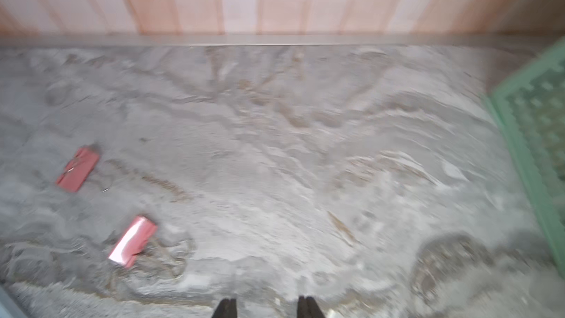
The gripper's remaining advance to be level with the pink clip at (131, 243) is 0.138 m.
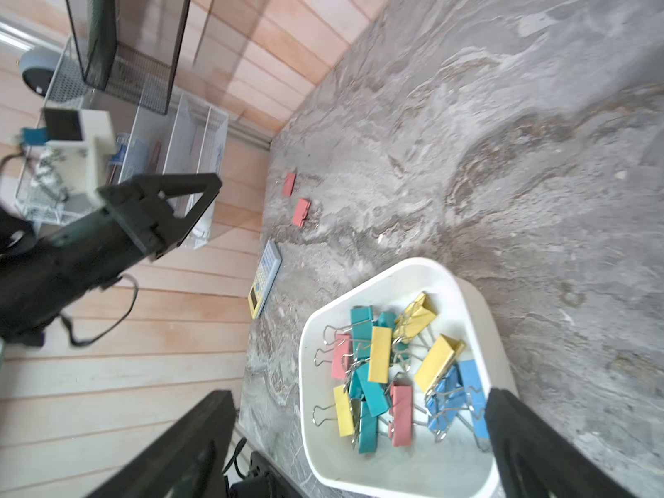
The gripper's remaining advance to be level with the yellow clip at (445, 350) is 0.121 m.
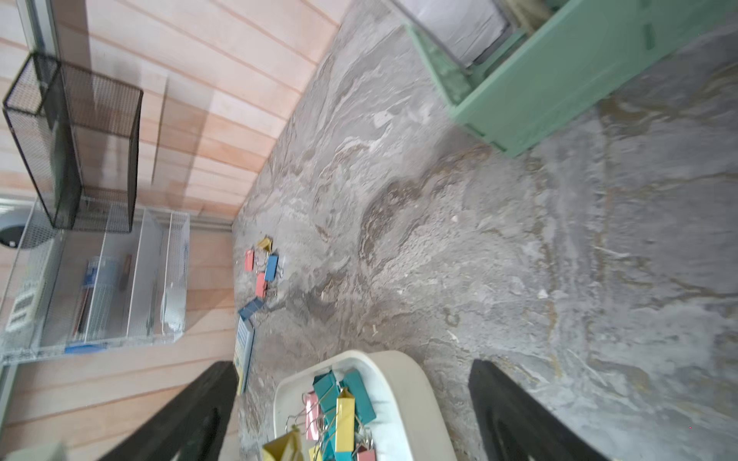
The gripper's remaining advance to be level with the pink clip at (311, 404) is 0.153 m.
